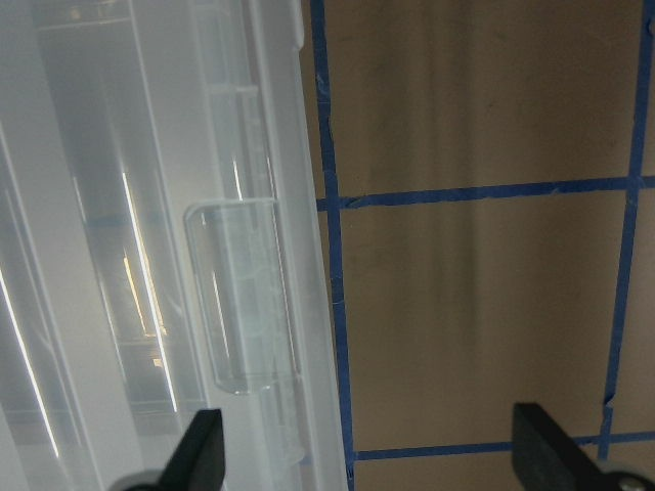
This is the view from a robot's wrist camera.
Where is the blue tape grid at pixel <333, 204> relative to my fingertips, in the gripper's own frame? 0.4 in left, 2.6 in up and 8.7 in forward.
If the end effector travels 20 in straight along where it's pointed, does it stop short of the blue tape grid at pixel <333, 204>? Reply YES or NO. NO.
